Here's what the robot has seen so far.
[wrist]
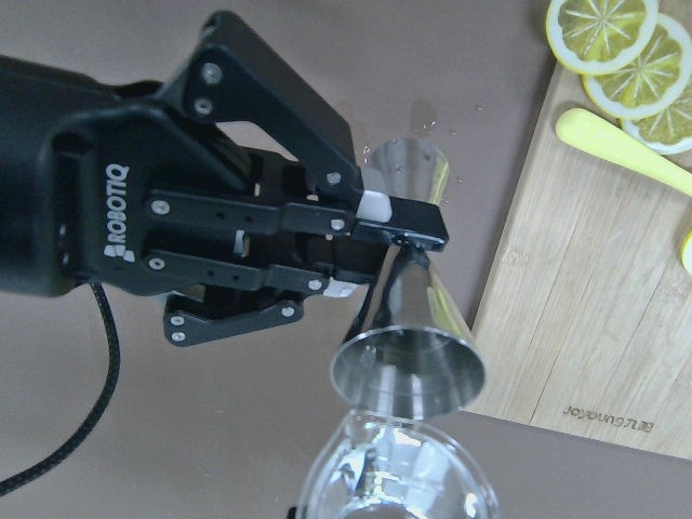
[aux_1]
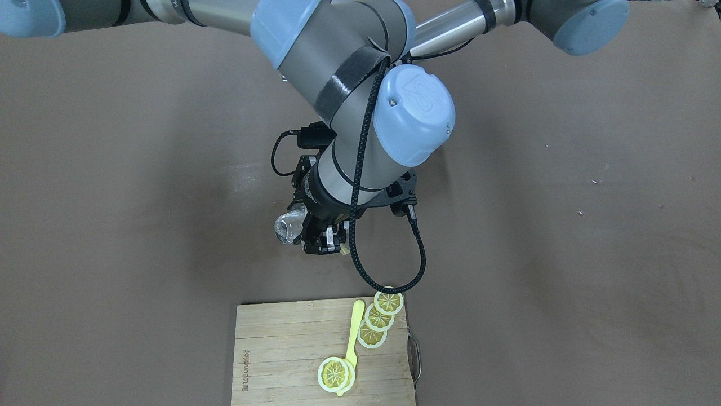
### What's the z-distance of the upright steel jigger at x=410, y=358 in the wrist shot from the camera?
17.6 centimetres.

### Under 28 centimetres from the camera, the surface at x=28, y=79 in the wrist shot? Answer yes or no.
Yes.

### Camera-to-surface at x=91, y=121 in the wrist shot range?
14.5 centimetres.

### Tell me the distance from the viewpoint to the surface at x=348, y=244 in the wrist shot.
20.7 centimetres.

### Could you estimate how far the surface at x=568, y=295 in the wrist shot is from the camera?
36.0 centimetres.

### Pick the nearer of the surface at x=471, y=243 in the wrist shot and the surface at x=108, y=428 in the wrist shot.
The surface at x=471, y=243 in the wrist shot.

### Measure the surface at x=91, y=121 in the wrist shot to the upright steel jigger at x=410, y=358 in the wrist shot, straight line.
12.6 centimetres.

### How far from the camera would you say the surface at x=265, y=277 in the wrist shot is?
18.9 centimetres.

